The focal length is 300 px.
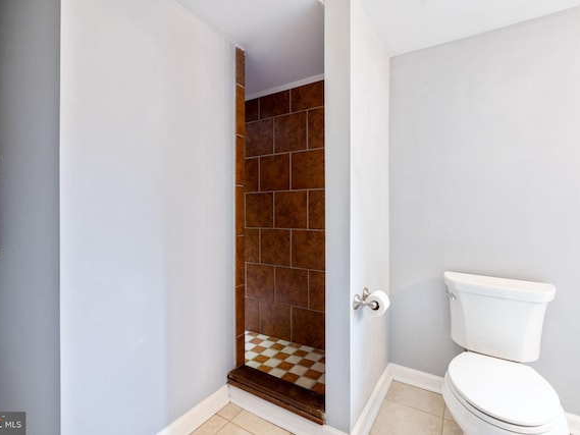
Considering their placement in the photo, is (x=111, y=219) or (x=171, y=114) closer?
(x=111, y=219)

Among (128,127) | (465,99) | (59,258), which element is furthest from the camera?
(465,99)

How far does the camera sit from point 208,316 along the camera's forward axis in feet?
5.28

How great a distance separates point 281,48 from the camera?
1.84 metres

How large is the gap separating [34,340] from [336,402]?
1303 mm

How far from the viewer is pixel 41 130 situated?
111 cm

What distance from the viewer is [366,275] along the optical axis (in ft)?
5.13

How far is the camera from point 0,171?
1.37 metres

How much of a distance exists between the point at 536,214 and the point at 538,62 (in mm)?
769

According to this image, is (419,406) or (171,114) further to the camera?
(419,406)

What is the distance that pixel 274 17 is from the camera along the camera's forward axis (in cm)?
155

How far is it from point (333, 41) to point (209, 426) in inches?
77.5

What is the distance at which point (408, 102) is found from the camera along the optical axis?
1.88 m

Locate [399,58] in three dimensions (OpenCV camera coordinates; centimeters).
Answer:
(68, -99, 190)

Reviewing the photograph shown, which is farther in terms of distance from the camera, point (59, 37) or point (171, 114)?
point (171, 114)

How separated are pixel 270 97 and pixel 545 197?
1.94 meters

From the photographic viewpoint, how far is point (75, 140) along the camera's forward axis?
1059mm

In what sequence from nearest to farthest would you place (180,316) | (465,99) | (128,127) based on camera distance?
(128,127) → (180,316) → (465,99)

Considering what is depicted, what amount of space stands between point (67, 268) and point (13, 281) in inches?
20.1

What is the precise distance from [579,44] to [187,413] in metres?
2.61

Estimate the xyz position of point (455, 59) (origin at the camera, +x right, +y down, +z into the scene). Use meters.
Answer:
(0.94, -0.90, 1.75)

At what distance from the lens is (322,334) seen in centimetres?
231

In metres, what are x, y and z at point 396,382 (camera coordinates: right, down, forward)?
(0.67, 1.05, 1.93)
